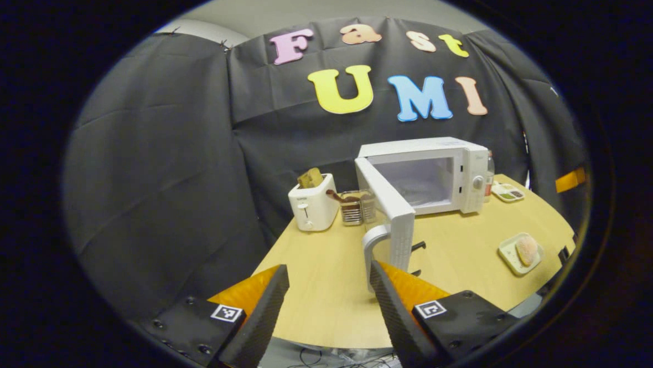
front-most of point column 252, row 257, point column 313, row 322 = point column 313, row 322
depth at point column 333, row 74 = 822 mm
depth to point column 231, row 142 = 869 mm
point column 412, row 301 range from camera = 72 mm
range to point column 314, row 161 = 989 mm
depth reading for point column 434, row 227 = 500 mm
